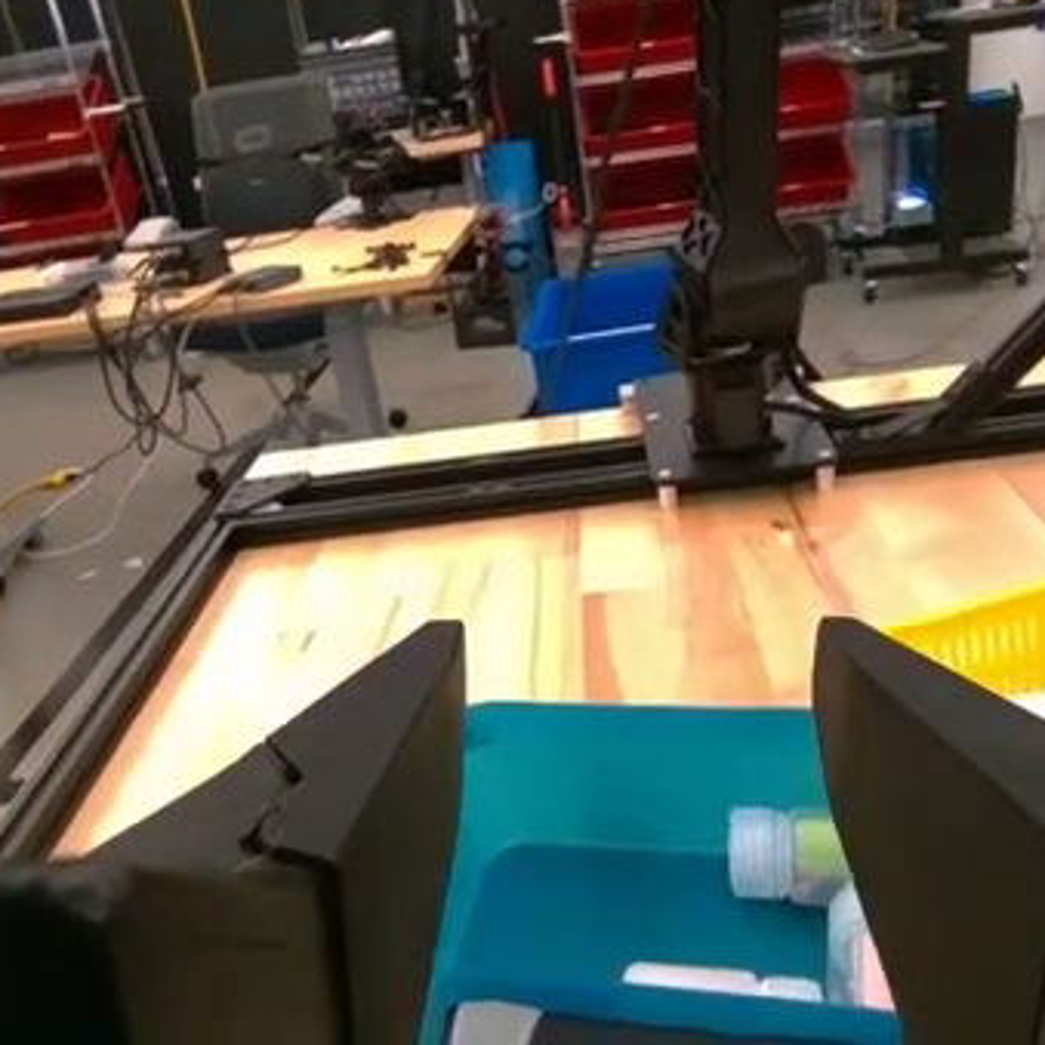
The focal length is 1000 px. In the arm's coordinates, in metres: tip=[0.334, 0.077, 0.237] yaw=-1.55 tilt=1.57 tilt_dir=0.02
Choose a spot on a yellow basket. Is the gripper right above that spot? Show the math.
Yellow basket: pixel (1037, 639)
Going straight down, the gripper lands: below the picture
Gap right in the picture: about 0.168 m
Gap up in the picture: about 0.288 m
Picture right, in the arm's axes = (cos(yaw), sin(yaw)) = (cos(-1.55), sin(-1.55)) = (0.021, -1.000)
Picture up, in the arm's axes = (-sin(yaw), cos(yaw)) = (1.000, 0.021)
Move = gap right * picture right + gap up * picture up = 0.168 * (0.021, -1.000) + 0.288 * (1.000, 0.021) = (0.292, -0.162) m
Goal = tip + move = (0.334, 0.077) + (0.292, -0.162) = (0.626, -0.085) m
Distance to move = sqrt(0.292^2 + (-0.162)^2) = 0.334 m
Lined up (within 0.02 m)? 0.334 >= 0.02, so no
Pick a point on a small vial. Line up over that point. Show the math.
Small vial: pixel (784, 846)
Going straight down, the gripper lands: below the picture
Gap right in the picture: about 0.036 m
Gap up in the picture: about 0.193 m
Picture right, in the arm's axes = (cos(yaw), sin(yaw)) = (cos(-1.55), sin(-1.55)) = (0.021, -1.000)
Picture up, in the arm's axes = (-sin(yaw), cos(yaw)) = (1.000, 0.021)
Move = gap right * picture right + gap up * picture up = 0.036 * (0.021, -1.000) + 0.193 * (1.000, 0.021) = (0.194, -0.032) m
Goal = tip + move = (0.334, 0.077) + (0.194, -0.032) = (0.528, 0.045) m
Distance to move = sqrt(0.194^2 + (-0.032)^2) = 0.197 m
Already lined up (within 0.02 m)? 0.197 >= 0.02, so no
